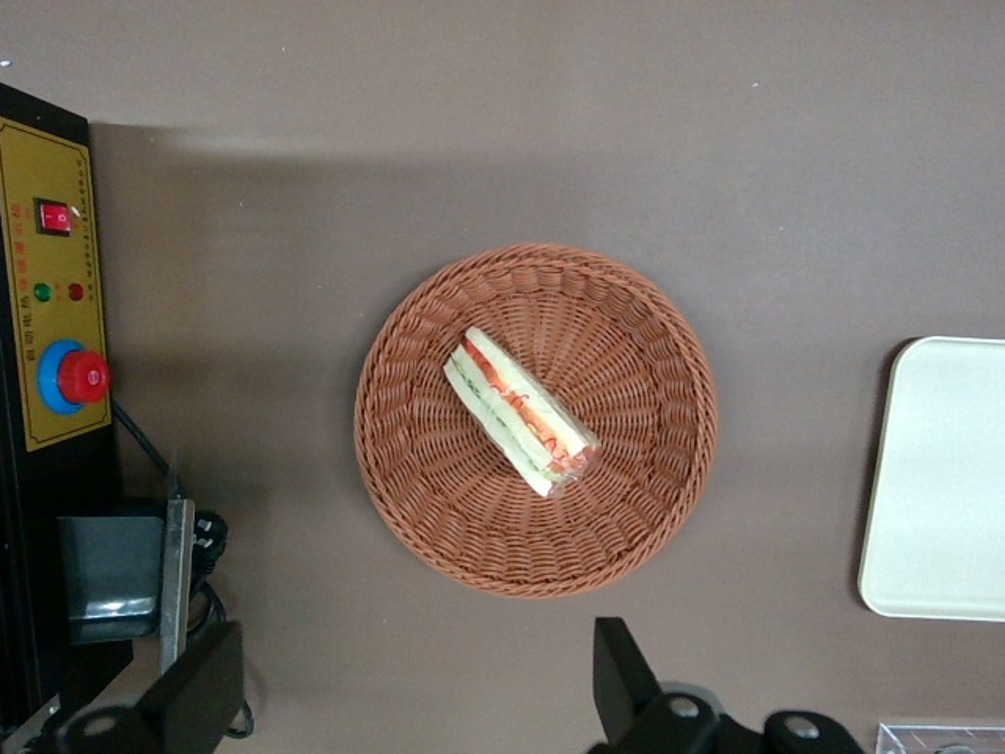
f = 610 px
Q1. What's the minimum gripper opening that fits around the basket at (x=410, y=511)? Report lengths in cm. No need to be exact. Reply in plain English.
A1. Edge to edge, the basket at (x=410, y=511) spans 29 centimetres.

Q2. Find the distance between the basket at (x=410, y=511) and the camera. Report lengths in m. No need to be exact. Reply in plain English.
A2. The camera sees the basket at (x=410, y=511) at a depth of 0.52 metres.

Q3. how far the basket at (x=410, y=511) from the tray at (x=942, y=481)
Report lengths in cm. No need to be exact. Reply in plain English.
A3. The real-world distance between the basket at (x=410, y=511) and the tray at (x=942, y=481) is approximately 49 centimetres.

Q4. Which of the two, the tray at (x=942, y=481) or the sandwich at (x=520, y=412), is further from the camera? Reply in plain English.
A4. Out of the tray at (x=942, y=481) and the sandwich at (x=520, y=412), the one further from the camera is the tray.

